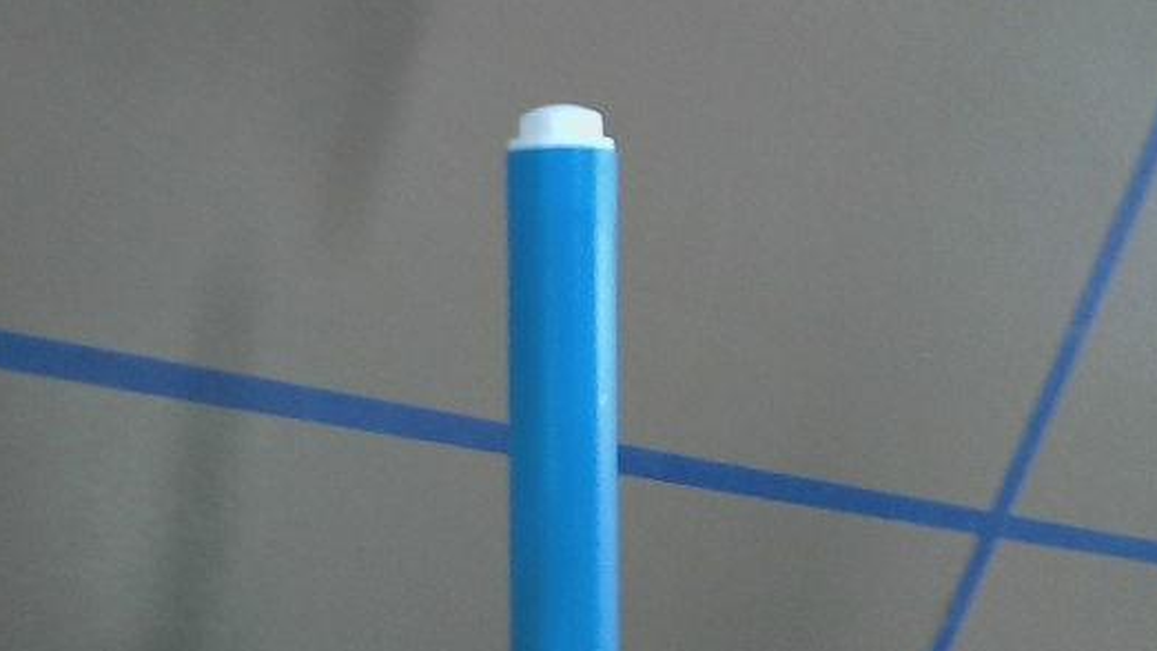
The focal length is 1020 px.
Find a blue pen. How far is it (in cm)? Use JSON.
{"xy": [564, 151], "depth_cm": 13.0}
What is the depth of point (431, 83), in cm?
27.3
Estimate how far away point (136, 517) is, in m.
0.268
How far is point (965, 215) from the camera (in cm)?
33.4
